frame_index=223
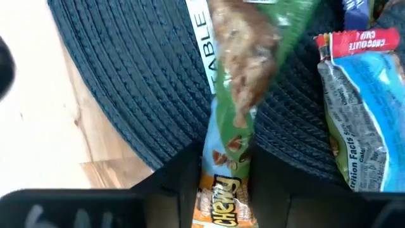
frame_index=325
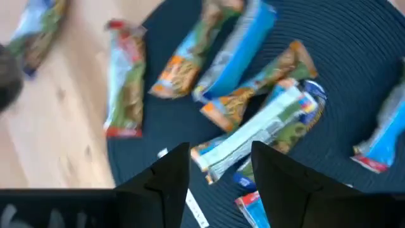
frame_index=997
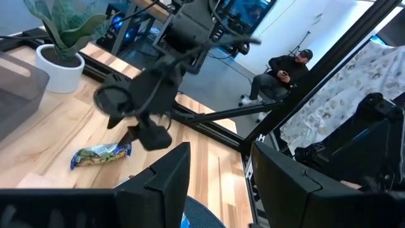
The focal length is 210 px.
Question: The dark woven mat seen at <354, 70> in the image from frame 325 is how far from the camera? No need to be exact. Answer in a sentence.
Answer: The dark woven mat seen at <354, 70> in the image from frame 325 sits 0.22 m from the camera.

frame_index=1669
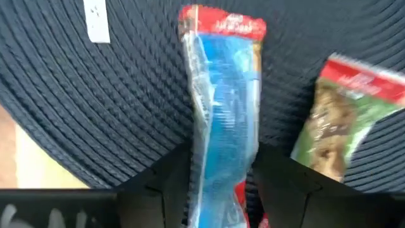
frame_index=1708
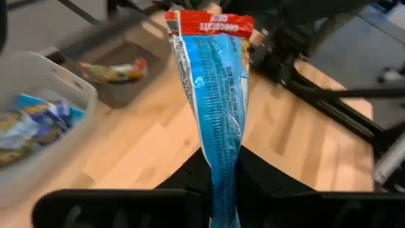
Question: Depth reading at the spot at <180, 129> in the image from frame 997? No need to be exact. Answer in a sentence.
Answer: The spot at <180, 129> in the image from frame 997 is at a depth of 0.65 m.

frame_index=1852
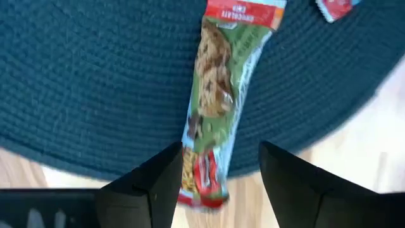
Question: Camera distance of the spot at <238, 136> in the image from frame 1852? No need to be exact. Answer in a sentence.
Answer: Measured from the camera, the spot at <238, 136> in the image from frame 1852 is 0.14 m away.

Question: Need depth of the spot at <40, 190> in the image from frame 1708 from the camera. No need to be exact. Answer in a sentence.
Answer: Looking through the camera, the spot at <40, 190> in the image from frame 1708 is about 0.29 m away.

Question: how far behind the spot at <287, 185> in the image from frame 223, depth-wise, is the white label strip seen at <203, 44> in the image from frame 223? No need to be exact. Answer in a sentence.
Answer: The front-to-back separation from the spot at <287, 185> in the image from frame 223 back to the white label strip seen at <203, 44> in the image from frame 223 is 0.04 m.

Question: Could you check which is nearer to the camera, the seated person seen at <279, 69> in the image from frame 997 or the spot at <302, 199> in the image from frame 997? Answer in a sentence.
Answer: Between the seated person seen at <279, 69> in the image from frame 997 and the spot at <302, 199> in the image from frame 997, the lens is nearest to the spot at <302, 199> in the image from frame 997.

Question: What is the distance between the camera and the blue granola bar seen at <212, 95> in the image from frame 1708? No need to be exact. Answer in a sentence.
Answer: Measured from the camera, the blue granola bar seen at <212, 95> in the image from frame 1708 is 0.08 m away.

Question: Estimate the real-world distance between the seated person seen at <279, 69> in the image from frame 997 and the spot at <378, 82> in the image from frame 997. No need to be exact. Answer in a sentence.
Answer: The Euclidean distance from the seated person seen at <279, 69> in the image from frame 997 to the spot at <378, 82> in the image from frame 997 measures 1.31 m.

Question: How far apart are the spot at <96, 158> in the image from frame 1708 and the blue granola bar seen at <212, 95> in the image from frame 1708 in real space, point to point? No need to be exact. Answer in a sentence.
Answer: The distance from the spot at <96, 158> in the image from frame 1708 to the blue granola bar seen at <212, 95> in the image from frame 1708 is 0.32 m.

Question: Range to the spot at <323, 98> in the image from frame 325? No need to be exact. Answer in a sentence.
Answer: The spot at <323, 98> in the image from frame 325 appears at a camera distance of 0.21 m.

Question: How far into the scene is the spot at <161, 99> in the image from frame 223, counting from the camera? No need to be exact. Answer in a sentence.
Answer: The scene depth at the spot at <161, 99> in the image from frame 223 is 0.11 m.

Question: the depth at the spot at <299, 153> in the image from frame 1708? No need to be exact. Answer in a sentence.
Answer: Relative to the camera, the spot at <299, 153> in the image from frame 1708 sits at a depth of 0.47 m.

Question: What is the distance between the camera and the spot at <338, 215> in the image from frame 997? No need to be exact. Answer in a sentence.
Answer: The camera is separated from the spot at <338, 215> in the image from frame 997 by 0.05 m.

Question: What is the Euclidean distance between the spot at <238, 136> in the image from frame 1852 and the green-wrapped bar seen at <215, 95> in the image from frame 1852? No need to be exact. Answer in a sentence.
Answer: The distance from the spot at <238, 136> in the image from frame 1852 to the green-wrapped bar seen at <215, 95> in the image from frame 1852 is 0.04 m.

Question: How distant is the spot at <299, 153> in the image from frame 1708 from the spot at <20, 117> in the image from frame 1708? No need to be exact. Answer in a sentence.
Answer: The spot at <299, 153> in the image from frame 1708 lies at a distance from the spot at <20, 117> in the image from frame 1708 of about 0.53 m.

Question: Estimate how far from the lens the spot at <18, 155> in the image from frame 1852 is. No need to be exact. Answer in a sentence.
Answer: Along the camera's viewing axis, the spot at <18, 155> in the image from frame 1852 is 0.13 m out.

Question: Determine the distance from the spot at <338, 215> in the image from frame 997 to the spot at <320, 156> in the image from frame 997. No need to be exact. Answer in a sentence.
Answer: The actual distance between the spot at <338, 215> in the image from frame 997 and the spot at <320, 156> in the image from frame 997 is close to 0.79 m.

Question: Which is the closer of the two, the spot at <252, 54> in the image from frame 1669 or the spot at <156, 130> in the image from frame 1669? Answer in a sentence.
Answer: Of the two, the spot at <252, 54> in the image from frame 1669 and the spot at <156, 130> in the image from frame 1669, the one nearest the camera is the spot at <252, 54> in the image from frame 1669.

